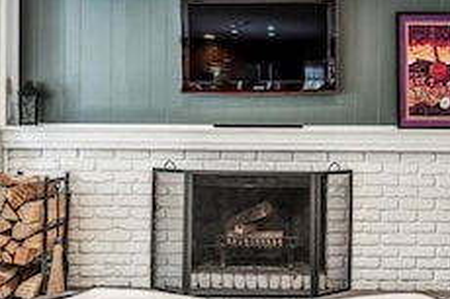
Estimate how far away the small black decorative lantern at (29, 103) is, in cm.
387.9
